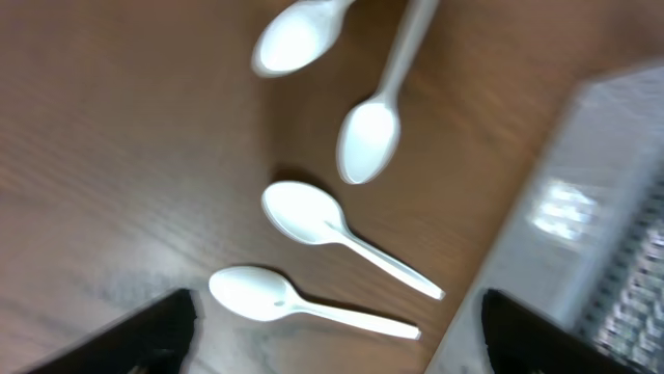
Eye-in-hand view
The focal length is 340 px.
- find the forward offset of the white plastic spoon at (303, 211) from the fingertips along the approach axis
(in m) Tell me briefly.
- Approximately 0.134 m.
- The white plastic spoon at (303, 211) — left of the gripper or not?
- yes
